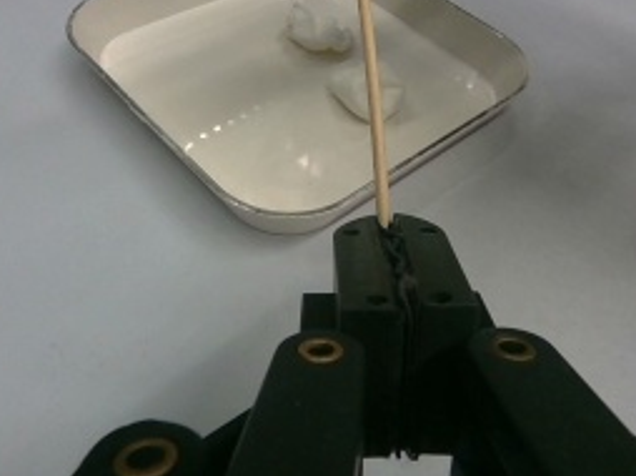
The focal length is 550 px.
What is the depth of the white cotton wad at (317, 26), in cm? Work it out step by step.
Actual size ≈ 2.5 cm
Edges: (289, 26), (341, 26)
Size in pixels = 341 - 289 = 52 px
Depth = focal length * actual size / size in pixels = 550 * 2.5 / 52 = 26.4 cm
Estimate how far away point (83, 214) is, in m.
0.18
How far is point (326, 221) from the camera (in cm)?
18.5
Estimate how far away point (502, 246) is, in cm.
19.3
